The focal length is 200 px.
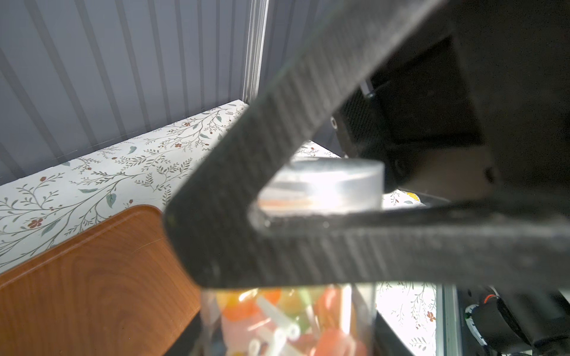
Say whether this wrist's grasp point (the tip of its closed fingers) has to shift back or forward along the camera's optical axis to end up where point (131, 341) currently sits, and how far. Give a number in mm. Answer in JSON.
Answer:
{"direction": "forward", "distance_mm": 140}

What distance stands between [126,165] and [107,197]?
0.265 ft

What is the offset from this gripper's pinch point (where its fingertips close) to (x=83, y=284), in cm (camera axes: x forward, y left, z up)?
(16.5, 26.3, -8.1)

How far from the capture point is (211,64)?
1.844 ft

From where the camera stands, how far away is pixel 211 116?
602 millimetres

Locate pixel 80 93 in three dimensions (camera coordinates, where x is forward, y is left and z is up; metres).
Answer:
(0.362, 0.371, 0.143)

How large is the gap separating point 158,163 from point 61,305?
25.8cm

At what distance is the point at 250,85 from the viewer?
72.2cm

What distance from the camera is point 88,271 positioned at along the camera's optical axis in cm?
27.1

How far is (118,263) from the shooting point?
286mm

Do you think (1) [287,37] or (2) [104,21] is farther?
(1) [287,37]

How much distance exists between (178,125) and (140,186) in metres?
0.209

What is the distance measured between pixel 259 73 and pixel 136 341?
70.6cm

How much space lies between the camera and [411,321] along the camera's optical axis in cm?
33.0

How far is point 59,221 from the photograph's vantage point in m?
0.308

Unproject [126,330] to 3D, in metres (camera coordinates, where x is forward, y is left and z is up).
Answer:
(0.241, 0.192, -0.173)

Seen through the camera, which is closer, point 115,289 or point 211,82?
point 115,289

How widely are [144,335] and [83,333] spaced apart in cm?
6.4

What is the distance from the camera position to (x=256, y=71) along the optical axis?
695 mm

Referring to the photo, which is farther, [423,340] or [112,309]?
[423,340]

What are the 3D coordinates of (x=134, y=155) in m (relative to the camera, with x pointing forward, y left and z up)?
(0.431, 0.324, 0.045)

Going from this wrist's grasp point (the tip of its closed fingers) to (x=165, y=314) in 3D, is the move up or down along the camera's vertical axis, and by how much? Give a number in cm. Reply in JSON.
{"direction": "down", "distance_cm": 11.7}

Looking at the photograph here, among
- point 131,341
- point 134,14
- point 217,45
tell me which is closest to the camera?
point 131,341

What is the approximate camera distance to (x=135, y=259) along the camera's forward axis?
29.5 centimetres

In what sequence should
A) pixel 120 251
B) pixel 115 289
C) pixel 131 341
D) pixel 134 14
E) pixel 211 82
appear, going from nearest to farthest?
pixel 131 341 → pixel 115 289 → pixel 120 251 → pixel 134 14 → pixel 211 82

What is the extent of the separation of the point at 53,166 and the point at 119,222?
18.5 centimetres

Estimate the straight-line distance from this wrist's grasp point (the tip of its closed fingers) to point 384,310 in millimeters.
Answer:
328
